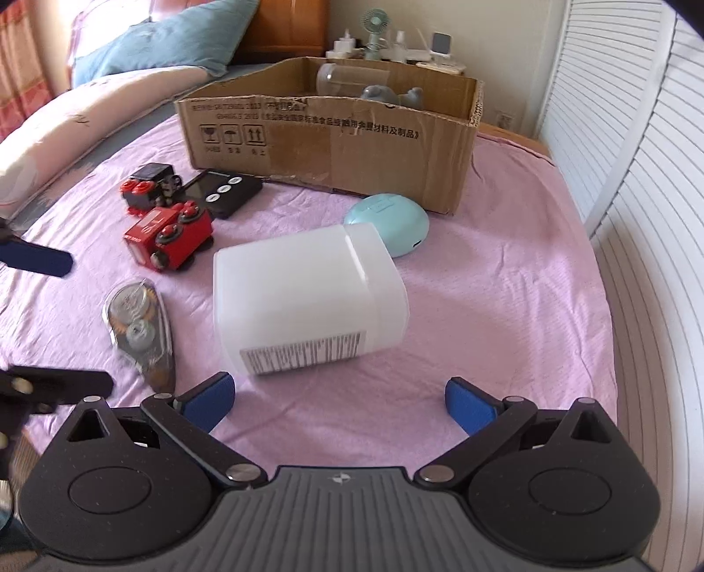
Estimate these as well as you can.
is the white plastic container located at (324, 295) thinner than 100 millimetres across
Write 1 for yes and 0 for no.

1

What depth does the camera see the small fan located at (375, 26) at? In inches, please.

I'd estimate 31.9 inches.

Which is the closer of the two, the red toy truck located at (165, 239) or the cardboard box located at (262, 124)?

Looks like the red toy truck.

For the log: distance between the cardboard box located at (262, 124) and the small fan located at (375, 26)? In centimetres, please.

Roughly 100.2 centimetres.

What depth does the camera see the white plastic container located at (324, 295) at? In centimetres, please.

13.7 centimetres from the camera.

